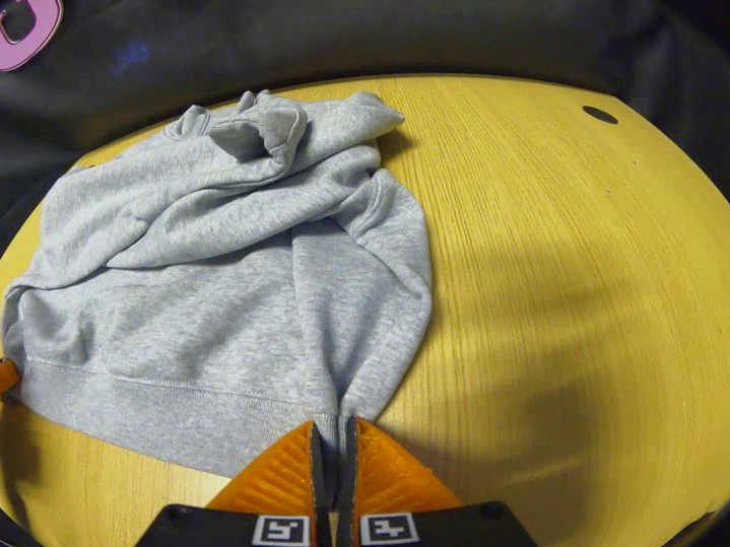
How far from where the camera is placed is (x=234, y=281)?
0.608 ft

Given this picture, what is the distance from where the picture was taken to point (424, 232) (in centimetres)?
20.2

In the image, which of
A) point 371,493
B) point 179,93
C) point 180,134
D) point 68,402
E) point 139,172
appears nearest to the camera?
point 371,493

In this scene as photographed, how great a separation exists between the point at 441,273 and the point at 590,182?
19.3 cm

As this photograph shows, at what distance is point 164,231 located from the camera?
0.641 ft

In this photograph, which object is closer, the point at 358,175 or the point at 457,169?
the point at 358,175

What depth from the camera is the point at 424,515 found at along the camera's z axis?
0.061m

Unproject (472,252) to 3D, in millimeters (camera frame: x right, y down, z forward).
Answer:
(69, -16, 201)

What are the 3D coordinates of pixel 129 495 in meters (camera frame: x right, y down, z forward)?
(-0.140, 0.153, 0.112)

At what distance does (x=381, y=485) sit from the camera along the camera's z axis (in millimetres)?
83

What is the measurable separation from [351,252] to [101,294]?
0.198 m

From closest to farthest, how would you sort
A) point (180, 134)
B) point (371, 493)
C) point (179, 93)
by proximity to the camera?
point (371, 493) < point (180, 134) < point (179, 93)

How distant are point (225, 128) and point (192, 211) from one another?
0.227 feet

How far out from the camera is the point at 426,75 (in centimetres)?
42.2

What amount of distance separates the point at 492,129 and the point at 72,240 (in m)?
0.437

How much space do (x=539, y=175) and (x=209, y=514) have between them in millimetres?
318

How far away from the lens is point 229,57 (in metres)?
0.375

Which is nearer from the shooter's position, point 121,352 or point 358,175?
point 121,352

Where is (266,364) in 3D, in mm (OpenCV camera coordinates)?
(-50, 53, 156)

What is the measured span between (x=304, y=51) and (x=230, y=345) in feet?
1.603

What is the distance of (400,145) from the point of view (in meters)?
0.290

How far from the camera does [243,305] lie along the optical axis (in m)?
0.175

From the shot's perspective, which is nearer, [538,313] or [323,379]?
[323,379]
